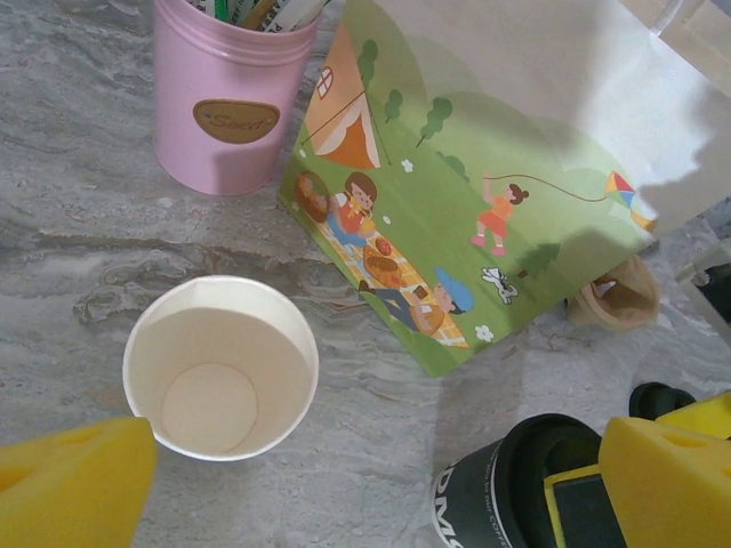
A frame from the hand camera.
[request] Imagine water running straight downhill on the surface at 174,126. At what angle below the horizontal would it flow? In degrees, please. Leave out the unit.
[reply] 90
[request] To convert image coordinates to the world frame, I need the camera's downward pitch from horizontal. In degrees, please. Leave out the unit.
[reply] 54
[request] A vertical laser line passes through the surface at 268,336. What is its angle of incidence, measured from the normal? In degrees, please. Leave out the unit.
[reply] 89
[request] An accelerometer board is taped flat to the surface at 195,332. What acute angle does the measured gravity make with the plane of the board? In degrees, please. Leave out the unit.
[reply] 2
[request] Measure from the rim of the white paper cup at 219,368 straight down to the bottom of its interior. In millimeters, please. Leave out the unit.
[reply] 105
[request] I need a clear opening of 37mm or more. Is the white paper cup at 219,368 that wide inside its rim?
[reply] Yes.
